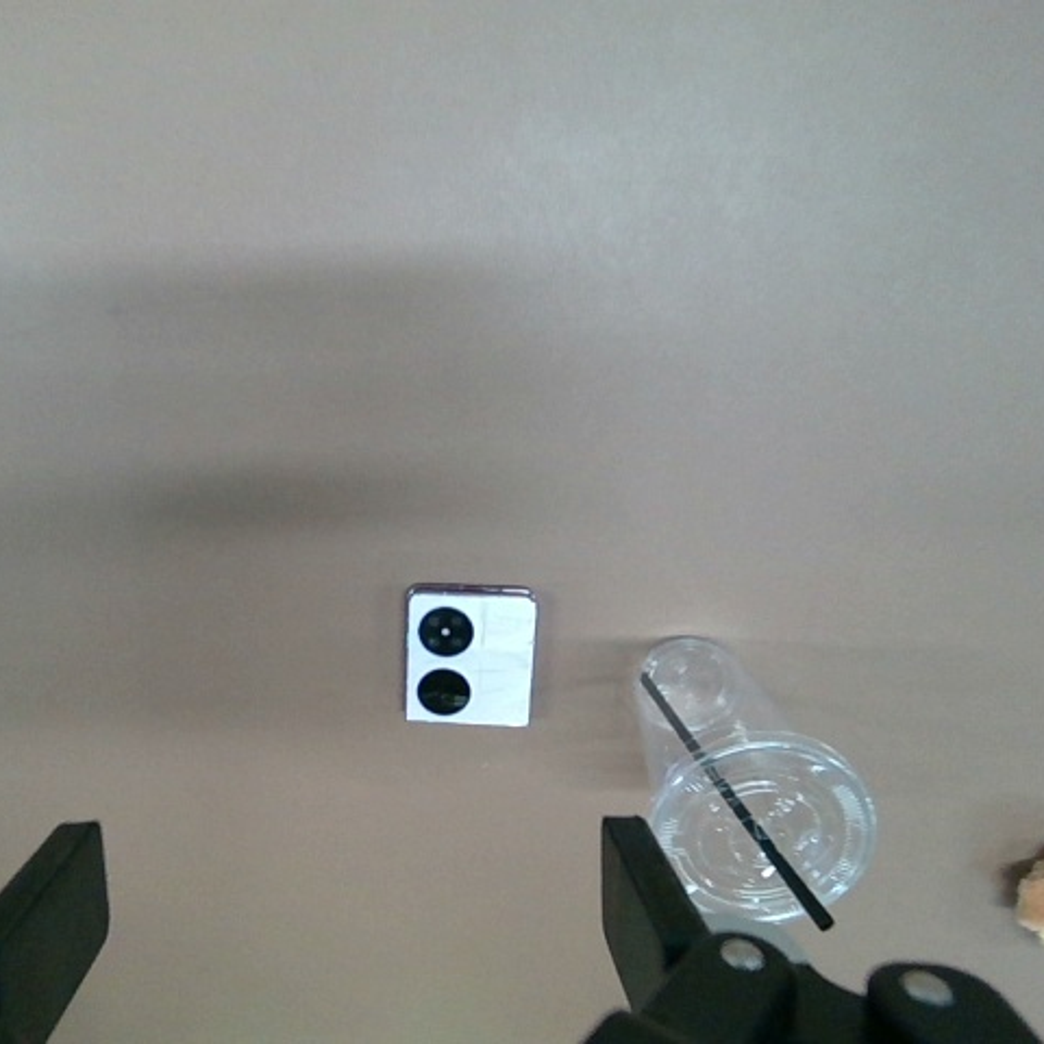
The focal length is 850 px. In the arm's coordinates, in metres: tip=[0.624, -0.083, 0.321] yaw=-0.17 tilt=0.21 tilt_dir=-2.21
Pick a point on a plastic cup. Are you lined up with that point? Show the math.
Plastic cup: at (799, 788)
Where the gripper would land: (440, 458)
Gap right in the image ≈ 0.166 m
Gap up in the image ≈ -0.120 m
Image right, in the arm's axes = (cos(yaw), sin(yaw)) = (cos(-0.17), sin(-0.17)) = (0.986, -0.169)
Image up, in the arm's axes = (-sin(yaw), cos(yaw)) = (0.169, 0.986)
Move = gap right × image right + gap up × image up = 0.166 × (0.986, -0.169) + (-0.120) × (0.169, 0.986) = (0.143, -0.146) m
Goal = tip + move = (0.624, -0.083) + (0.143, -0.146) = (0.767, -0.229) m
Distance to move = √(0.143² + (-0.146)²) = 0.204 m
Lined up (within 0.02 m)? 0.204 ≥ 0.02, so no
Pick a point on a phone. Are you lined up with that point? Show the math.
Phone: at (470, 631)
Where the gripper would land: (440, 458)
Gap right in the image ≈ 0.018 m
Gap up in the image ≈ -0.100 m
Image right, in the arm's axes = (cos(yaw), sin(yaw)) = (cos(-0.17), sin(-0.17)) = (0.986, -0.169)
Image up, in the arm's axes = (-sin(yaw), cos(yaw)) = (0.169, 0.986)
Move = gap right × image right + gap up × image up = 0.018 × (0.986, -0.169) + (-0.100) × (0.169, 0.986) = (0.001, -0.102) m
Goal = tip + move = (0.624, -0.083) + (0.001, -0.102) = (0.625, -0.185) m
Distance to move = √(0.001² + (-0.102)²) = 0.102 m
Lined up (within 0.02 m)? 0.102 ≥ 0.02, so no
